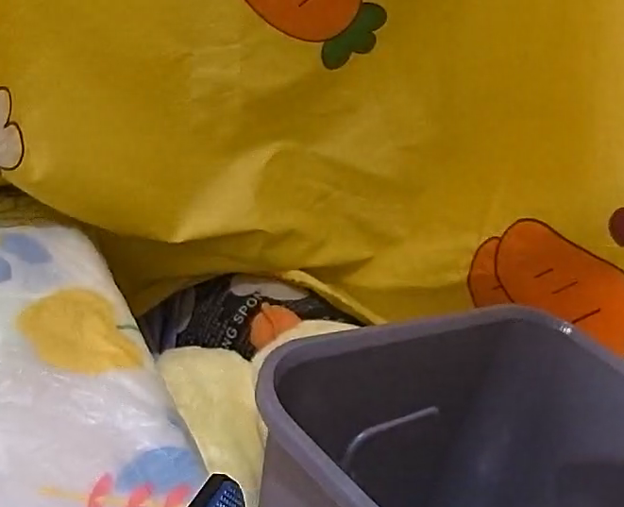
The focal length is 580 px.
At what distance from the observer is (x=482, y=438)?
0.358 m

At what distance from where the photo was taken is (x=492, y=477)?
36.2cm

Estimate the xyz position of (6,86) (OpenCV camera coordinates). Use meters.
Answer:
(-0.196, -0.106, 0.313)

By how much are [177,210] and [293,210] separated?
108 mm

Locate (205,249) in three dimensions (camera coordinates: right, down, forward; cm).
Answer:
(-9.4, -0.5, 50.1)

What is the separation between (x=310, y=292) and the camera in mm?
547

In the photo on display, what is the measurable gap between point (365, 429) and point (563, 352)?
0.140 m

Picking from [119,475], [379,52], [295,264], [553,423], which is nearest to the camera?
[119,475]

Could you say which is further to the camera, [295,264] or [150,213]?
[295,264]

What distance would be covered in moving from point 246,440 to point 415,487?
0.115m

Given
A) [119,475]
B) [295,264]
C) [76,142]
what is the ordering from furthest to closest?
[295,264] > [76,142] > [119,475]

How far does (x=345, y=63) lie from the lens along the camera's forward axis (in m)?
0.475

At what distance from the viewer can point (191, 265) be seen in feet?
1.673

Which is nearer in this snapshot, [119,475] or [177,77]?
[119,475]

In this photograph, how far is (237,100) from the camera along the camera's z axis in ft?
1.499

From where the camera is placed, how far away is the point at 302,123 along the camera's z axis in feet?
1.620

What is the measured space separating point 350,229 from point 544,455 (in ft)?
0.956

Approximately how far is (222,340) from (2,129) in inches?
10.72

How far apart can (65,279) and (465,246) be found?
1.052ft

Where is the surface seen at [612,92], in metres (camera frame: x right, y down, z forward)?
(0.216, -0.128, 0.378)

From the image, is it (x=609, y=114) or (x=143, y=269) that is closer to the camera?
(x=609, y=114)

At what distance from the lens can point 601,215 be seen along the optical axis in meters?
0.378

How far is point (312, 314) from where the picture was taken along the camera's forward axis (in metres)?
0.510
